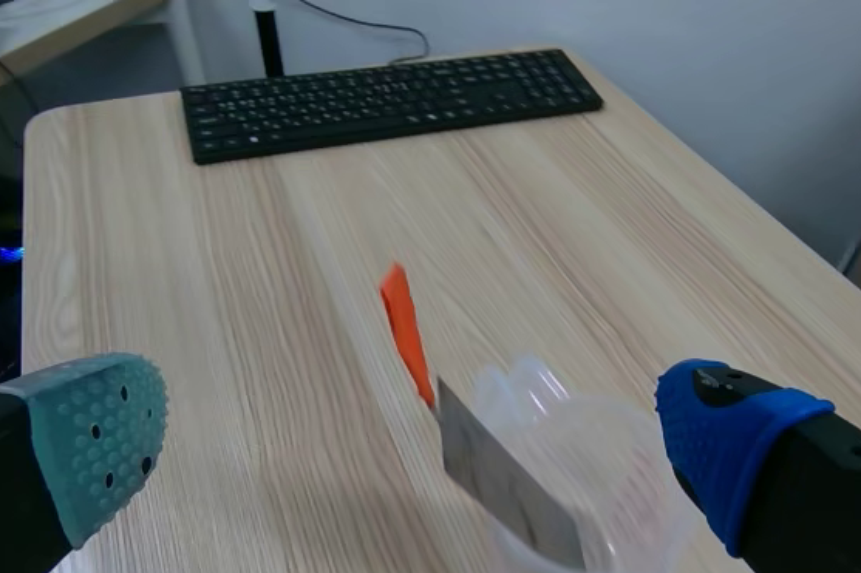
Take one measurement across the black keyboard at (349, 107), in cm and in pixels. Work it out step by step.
True span ≈ 42.0 cm
Endpoints: (188, 126), (584, 80)
Span in the image = √((584 − 188)² + (126 − 80)²) = 399 px
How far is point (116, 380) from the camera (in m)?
0.096
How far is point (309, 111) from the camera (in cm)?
59.1
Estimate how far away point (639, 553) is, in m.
0.336
